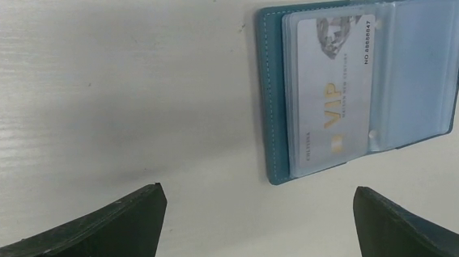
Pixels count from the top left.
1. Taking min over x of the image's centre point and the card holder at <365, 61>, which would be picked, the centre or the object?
The centre
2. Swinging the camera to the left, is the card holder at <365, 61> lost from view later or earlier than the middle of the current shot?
Earlier
